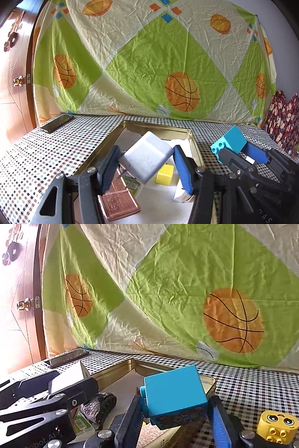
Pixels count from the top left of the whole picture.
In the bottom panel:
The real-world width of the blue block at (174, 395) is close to 3.7 cm.
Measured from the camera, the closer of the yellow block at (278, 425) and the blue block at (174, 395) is the blue block.
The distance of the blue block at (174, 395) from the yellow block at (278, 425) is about 18.1 cm.
